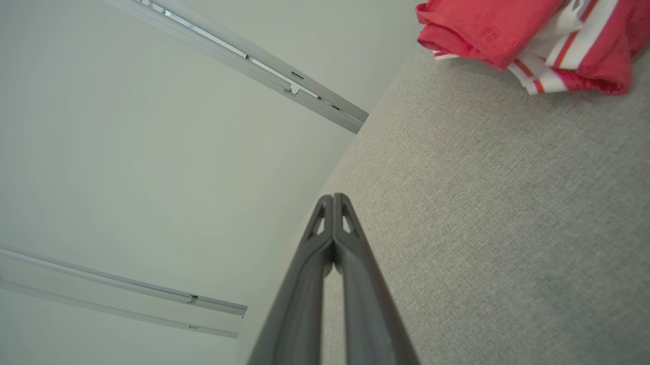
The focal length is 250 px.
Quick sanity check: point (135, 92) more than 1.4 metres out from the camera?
No.
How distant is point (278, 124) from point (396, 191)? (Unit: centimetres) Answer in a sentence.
The segment joining point (396, 191) and point (278, 124) has a length of 55.1 centimetres.
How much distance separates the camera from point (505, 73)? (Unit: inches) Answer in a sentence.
The distance from the camera to point (505, 73) is 8.0 inches.
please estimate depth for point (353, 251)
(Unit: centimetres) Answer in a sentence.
Point (353, 251) appears at a camera distance of 7.5 centimetres.
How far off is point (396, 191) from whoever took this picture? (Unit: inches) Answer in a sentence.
The depth of point (396, 191) is 10.3 inches.
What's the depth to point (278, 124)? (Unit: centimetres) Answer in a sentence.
The distance between the lens and point (278, 124) is 73.8 centimetres.
